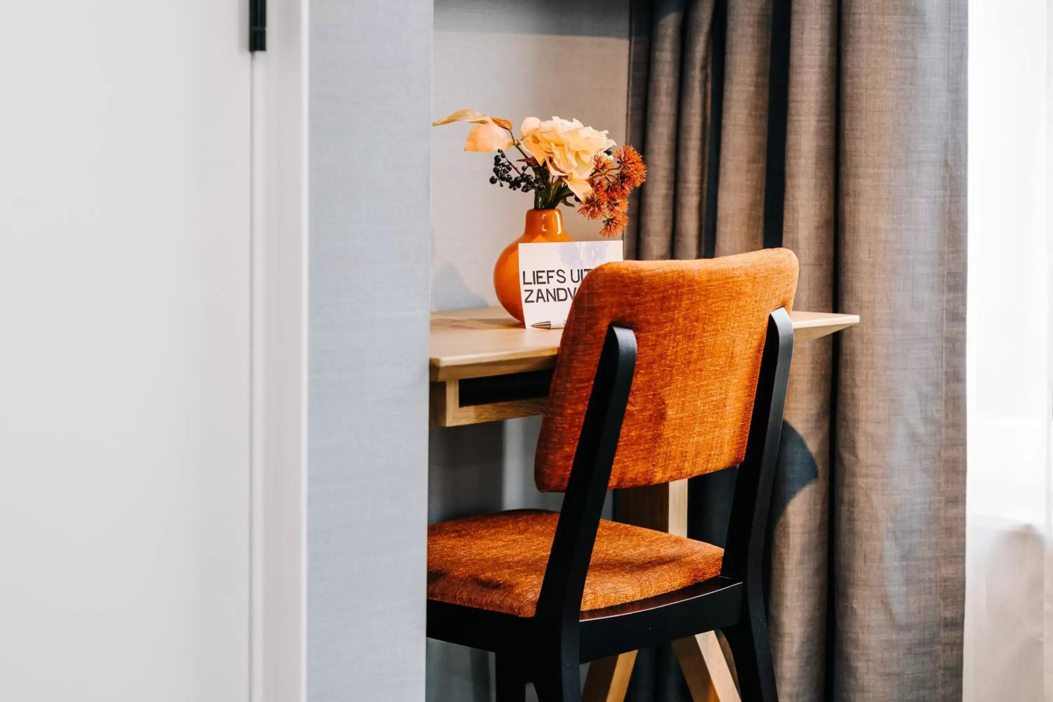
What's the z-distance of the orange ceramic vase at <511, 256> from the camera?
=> Close to 237 centimetres.
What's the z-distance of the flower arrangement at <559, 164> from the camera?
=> Close to 232 centimetres.
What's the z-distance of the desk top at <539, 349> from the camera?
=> Close to 208 centimetres.
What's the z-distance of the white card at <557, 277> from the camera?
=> Close to 232 centimetres.
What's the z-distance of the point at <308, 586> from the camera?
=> Close to 179 centimetres.
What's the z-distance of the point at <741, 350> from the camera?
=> Close to 210 centimetres.
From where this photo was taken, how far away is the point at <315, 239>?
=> Estimated at 177 centimetres.
